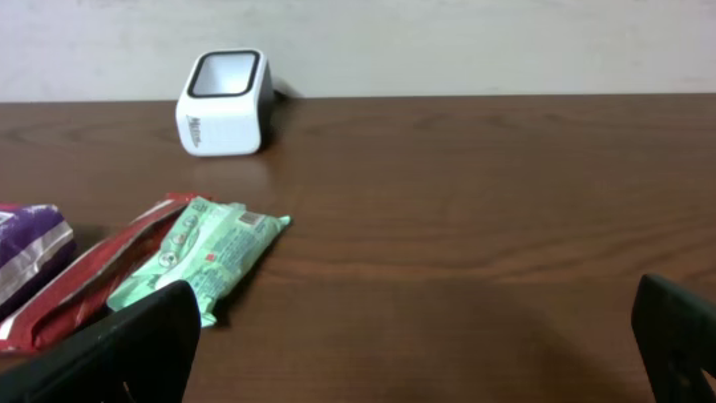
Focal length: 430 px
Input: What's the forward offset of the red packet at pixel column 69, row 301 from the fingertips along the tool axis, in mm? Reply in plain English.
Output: Along where the gripper points, the separation between its tips and the red packet at pixel column 69, row 301 is 137 millimetres.
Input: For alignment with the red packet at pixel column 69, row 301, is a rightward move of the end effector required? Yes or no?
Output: No
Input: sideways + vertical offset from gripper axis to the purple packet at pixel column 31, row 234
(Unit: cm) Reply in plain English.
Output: The alignment correction needed for the purple packet at pixel column 31, row 234 in the tool frame is 27.5 centimetres left and 10.5 centimetres down.
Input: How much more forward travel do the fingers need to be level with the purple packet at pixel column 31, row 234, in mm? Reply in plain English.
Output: The approach-axis offset between the TCP and the purple packet at pixel column 31, row 234 is 185 millimetres.
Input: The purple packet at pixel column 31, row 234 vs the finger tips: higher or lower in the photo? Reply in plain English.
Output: In the photo, the purple packet at pixel column 31, row 234 appears higher than the finger tips.
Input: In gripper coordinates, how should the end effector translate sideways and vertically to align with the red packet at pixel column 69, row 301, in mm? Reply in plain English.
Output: To center the red packet at pixel column 69, row 301 on the tool axis, the gripper moves 218 millimetres left and 123 millimetres down.
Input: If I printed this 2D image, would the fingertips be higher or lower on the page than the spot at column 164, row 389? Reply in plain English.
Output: In the 2D image, the fingertips appear higher than the spot at column 164, row 389.
